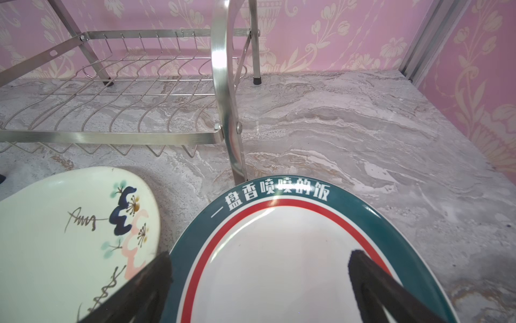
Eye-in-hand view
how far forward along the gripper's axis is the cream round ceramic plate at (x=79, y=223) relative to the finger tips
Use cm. 8 centimetres.
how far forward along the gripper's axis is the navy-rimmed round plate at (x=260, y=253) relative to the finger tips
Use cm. 5 centimetres.
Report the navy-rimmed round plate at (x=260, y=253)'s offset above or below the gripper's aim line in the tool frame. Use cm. 6 centimetres down.
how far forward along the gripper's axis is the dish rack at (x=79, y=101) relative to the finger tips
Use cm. 29 centimetres.
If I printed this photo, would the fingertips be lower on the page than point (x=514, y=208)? Yes.
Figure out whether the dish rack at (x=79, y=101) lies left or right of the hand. Left.
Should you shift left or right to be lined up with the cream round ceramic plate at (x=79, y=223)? Left.
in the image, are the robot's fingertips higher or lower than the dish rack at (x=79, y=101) Lower.
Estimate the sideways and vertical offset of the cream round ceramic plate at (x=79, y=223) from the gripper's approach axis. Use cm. 18 centimetres left; 5 centimetres down.
